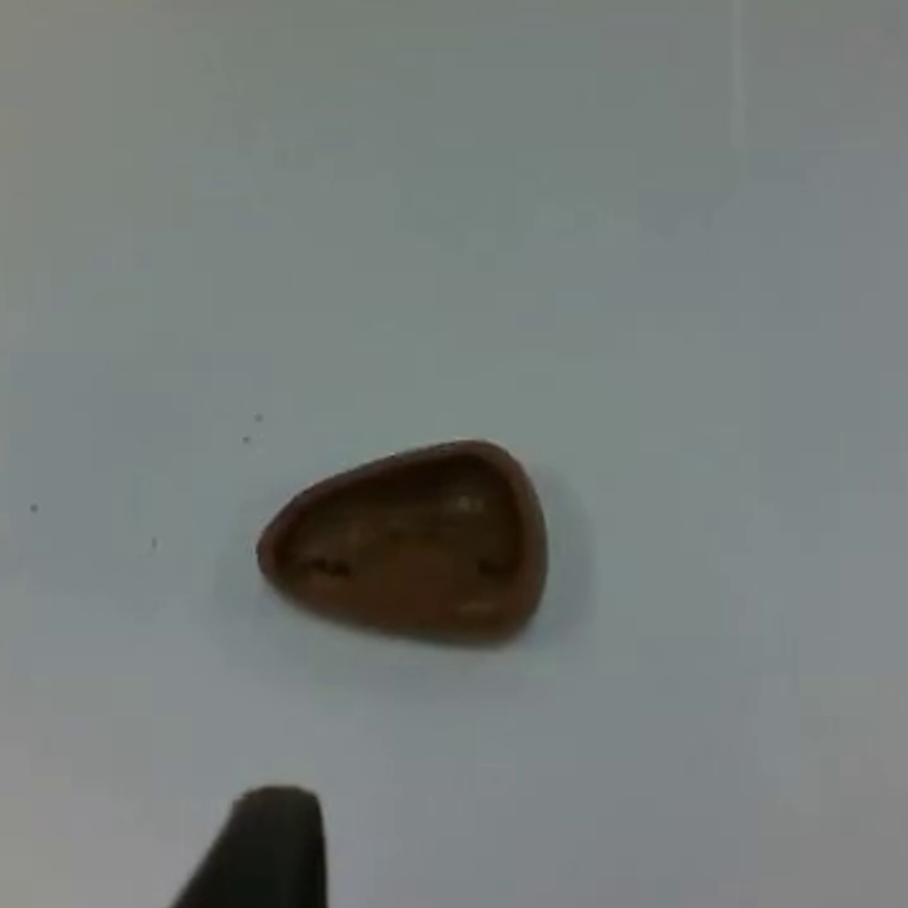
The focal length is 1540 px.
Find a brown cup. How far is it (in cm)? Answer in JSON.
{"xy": [411, 545], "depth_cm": 51.3}
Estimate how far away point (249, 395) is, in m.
0.58
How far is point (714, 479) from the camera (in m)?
0.55
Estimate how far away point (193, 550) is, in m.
0.53
